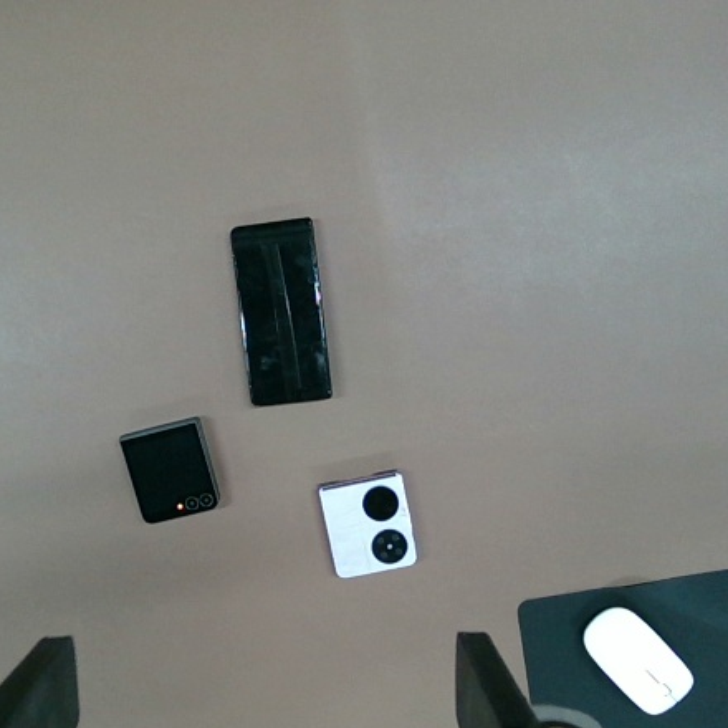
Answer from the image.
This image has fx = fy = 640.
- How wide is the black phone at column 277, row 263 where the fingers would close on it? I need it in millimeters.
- It measures about 72mm.
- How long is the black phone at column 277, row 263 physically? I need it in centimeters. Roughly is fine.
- Somewhere around 16cm.
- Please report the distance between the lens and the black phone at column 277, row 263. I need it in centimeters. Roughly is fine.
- 55cm or so.
